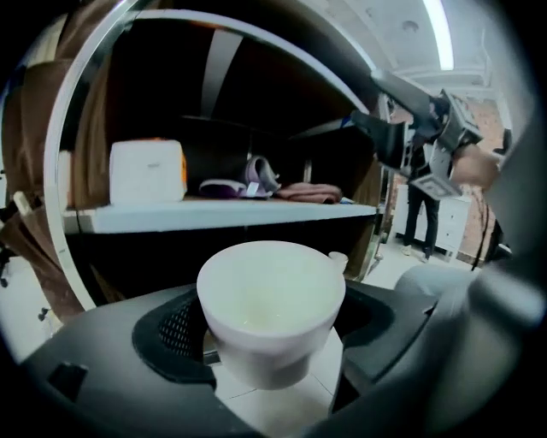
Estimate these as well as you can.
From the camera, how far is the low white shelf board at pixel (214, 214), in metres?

Around 0.140 m.

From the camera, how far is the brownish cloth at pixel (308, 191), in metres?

Around 0.273 m.

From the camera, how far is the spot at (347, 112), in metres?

Around 0.297 m.

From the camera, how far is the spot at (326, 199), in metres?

Around 0.257 m.

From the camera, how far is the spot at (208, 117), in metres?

Around 0.412 m.

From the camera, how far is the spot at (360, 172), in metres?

Around 0.477 m.

